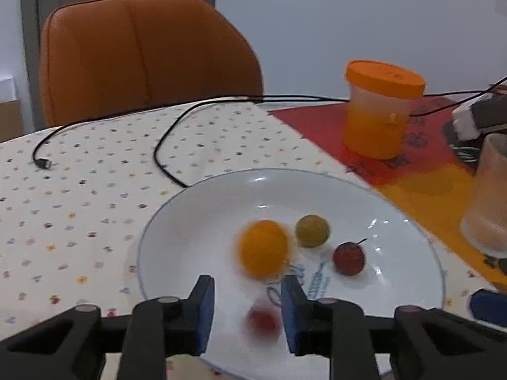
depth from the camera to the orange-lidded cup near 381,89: 40 cm.
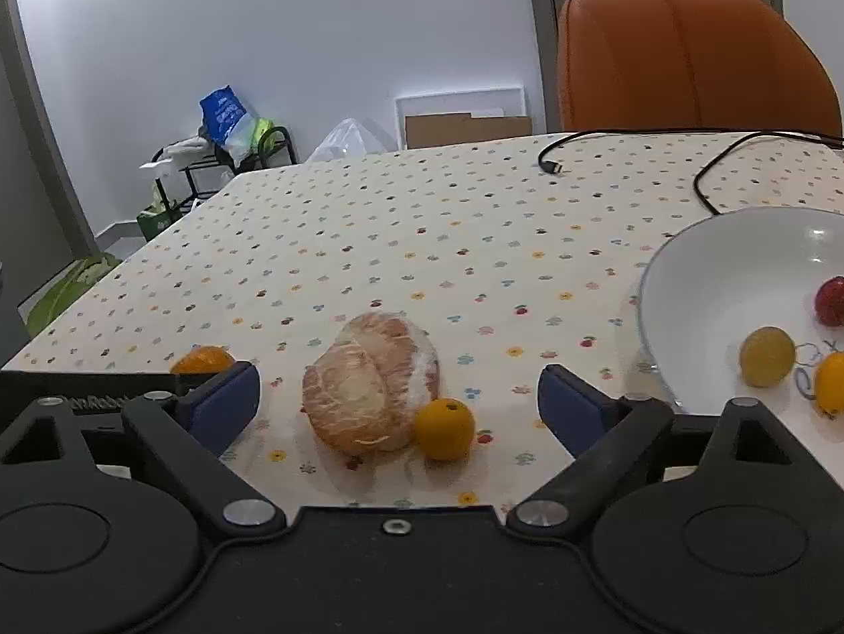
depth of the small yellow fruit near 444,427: 19 cm.
